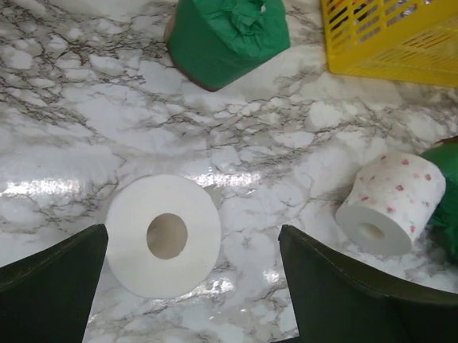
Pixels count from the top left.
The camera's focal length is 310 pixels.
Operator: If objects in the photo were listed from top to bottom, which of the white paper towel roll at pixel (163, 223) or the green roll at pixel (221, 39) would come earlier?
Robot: the green roll
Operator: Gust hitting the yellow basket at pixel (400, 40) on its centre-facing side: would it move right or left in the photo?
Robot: right
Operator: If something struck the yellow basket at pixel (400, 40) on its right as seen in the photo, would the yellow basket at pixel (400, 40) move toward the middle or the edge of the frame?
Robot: the middle
